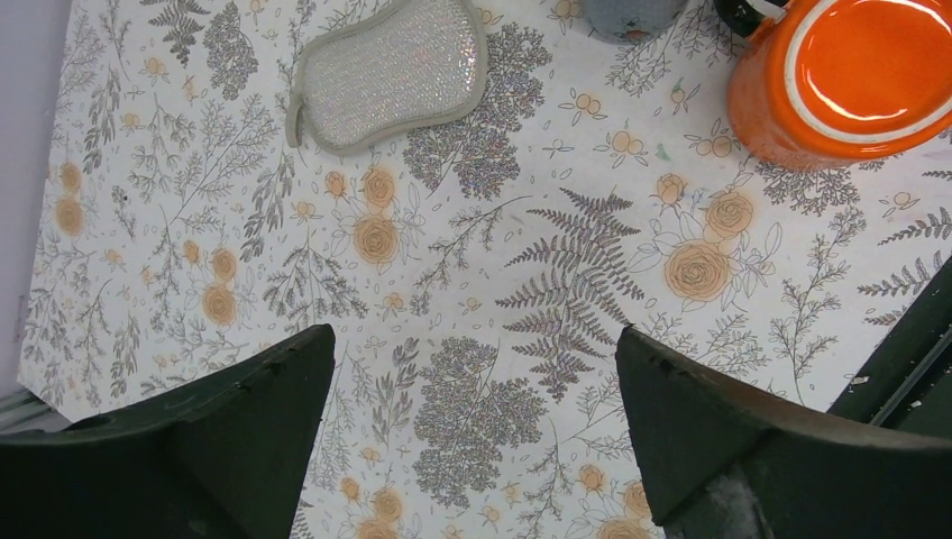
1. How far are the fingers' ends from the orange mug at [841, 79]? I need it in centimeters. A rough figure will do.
Distance is 20 cm.
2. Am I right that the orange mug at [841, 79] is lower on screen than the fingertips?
No.
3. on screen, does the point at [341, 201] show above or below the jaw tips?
In the photo, the point at [341, 201] is above the jaw tips.
